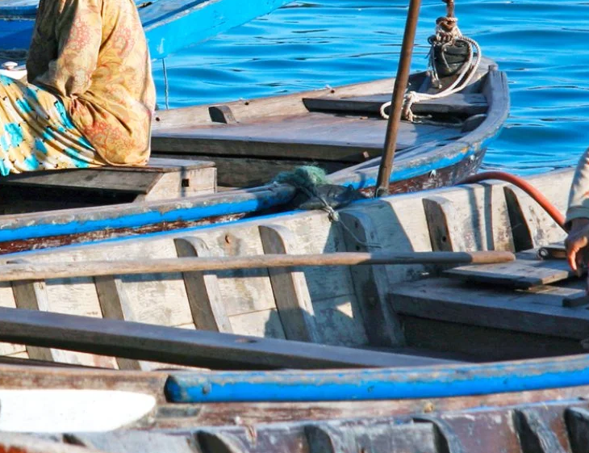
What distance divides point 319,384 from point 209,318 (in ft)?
8.22

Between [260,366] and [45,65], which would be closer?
[260,366]

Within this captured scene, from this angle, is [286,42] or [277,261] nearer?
[277,261]

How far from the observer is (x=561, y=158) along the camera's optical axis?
19.5 metres

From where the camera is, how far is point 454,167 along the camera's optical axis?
12959 millimetres

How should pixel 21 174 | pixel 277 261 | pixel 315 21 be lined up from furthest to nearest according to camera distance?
pixel 315 21 → pixel 21 174 → pixel 277 261

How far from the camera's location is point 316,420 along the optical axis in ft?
23.9

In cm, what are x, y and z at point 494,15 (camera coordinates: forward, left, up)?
(2530, -144, 152)

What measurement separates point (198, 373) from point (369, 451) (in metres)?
0.41

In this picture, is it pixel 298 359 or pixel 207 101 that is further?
pixel 207 101

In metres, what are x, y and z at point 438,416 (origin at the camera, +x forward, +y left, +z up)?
(7.36, -0.30, -0.40)

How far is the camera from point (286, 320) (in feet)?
33.1

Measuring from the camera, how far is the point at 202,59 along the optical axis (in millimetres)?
24192

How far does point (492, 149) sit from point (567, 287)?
9946mm

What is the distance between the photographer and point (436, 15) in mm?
25856

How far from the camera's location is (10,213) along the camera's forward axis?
1145 cm

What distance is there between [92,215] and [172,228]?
400mm

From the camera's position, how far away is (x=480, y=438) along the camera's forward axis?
24.1ft

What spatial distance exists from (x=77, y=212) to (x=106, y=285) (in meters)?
0.97

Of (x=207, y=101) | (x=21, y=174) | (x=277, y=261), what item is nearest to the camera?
(x=277, y=261)

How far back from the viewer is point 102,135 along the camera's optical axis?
11.5m

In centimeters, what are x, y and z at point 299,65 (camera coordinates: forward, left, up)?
(2322, -3, 106)

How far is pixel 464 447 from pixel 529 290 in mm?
2927
